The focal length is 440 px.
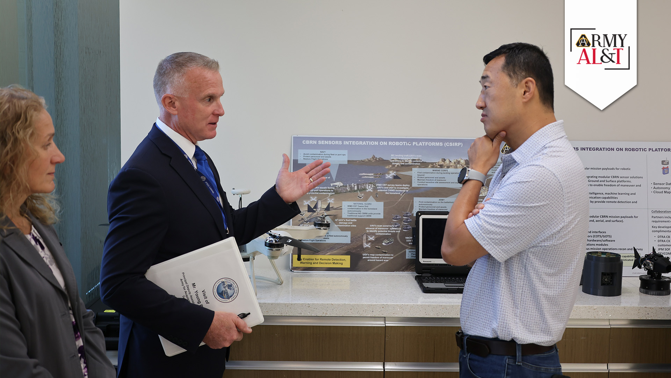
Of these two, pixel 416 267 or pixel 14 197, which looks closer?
pixel 14 197

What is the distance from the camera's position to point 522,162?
1.26 meters

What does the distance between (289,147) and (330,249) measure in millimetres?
633

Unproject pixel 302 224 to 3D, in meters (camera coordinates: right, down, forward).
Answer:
(-0.19, 0.20, 2.54)

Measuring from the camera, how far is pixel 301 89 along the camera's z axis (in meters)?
2.55

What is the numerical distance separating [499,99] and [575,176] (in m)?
0.30

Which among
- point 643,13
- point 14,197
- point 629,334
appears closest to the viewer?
point 14,197

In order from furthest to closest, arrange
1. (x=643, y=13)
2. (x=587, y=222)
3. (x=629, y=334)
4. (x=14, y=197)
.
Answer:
(x=643, y=13) → (x=629, y=334) → (x=587, y=222) → (x=14, y=197)

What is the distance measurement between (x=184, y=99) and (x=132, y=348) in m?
0.78

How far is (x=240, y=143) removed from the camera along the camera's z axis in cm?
257

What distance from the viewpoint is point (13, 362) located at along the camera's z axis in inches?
36.0

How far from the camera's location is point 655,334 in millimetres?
2025

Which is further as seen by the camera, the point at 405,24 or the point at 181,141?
the point at 405,24

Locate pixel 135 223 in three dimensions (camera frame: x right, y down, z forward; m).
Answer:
(-0.54, 0.09, 1.20)

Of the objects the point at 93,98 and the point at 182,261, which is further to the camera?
the point at 93,98

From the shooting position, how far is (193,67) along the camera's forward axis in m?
1.42

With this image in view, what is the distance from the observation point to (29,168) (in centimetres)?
101

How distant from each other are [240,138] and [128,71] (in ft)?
2.41

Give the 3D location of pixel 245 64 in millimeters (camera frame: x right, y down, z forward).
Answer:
(-512, -707, 2531)

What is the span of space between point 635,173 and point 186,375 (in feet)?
8.35

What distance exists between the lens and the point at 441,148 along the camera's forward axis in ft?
8.40

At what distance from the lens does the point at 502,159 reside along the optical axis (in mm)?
1406

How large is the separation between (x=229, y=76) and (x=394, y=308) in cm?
155
